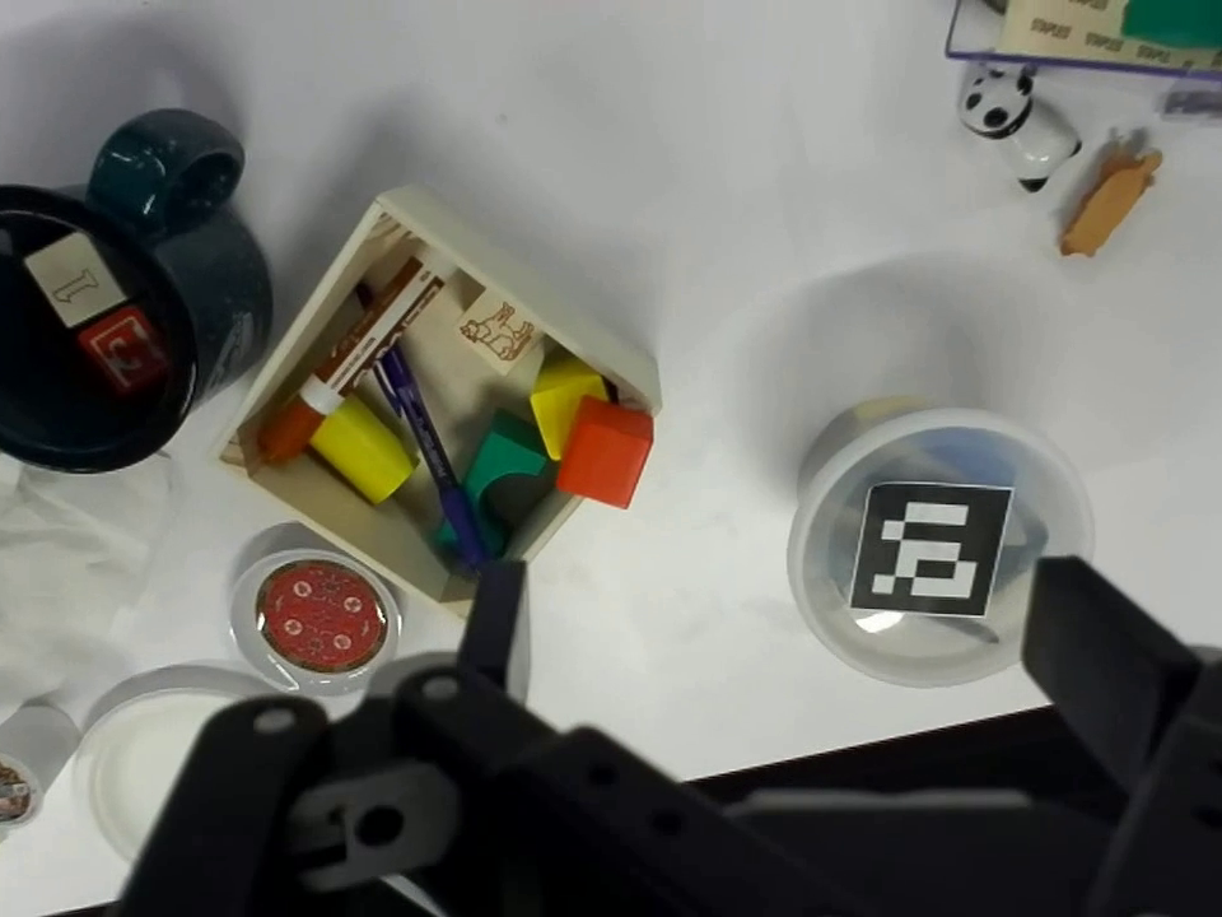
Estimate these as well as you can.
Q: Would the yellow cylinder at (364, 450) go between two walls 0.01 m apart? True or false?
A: false
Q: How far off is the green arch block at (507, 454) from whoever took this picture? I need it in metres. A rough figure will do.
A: approximately 0.41 m
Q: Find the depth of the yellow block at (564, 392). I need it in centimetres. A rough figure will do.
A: approximately 37 cm
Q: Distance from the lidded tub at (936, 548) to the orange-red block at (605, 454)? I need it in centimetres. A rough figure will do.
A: approximately 14 cm
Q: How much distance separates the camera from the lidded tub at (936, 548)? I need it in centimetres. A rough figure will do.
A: approximately 37 cm
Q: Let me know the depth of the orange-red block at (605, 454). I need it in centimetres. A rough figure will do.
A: approximately 35 cm
